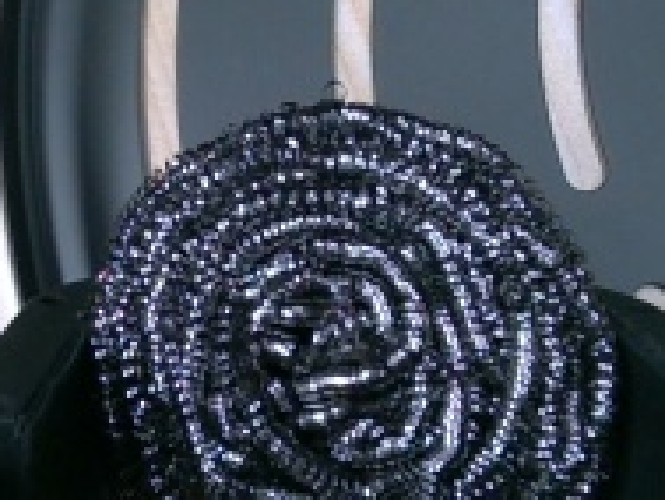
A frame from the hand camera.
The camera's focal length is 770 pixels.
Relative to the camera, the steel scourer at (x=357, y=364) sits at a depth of 0.075 m.
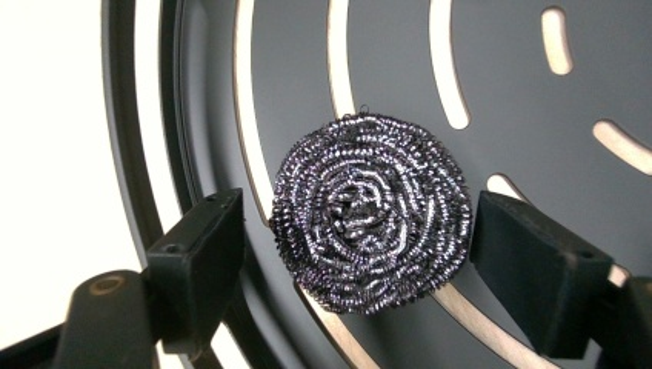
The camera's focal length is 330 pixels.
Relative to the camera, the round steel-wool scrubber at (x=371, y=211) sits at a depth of 0.091 m.
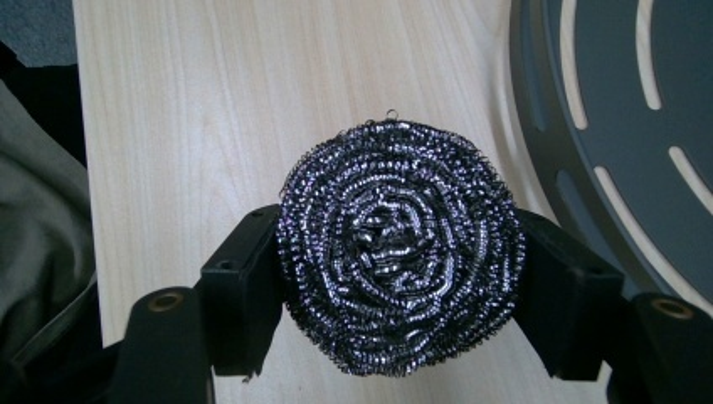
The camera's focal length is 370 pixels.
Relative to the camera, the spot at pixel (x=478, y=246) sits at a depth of 0.078 m.
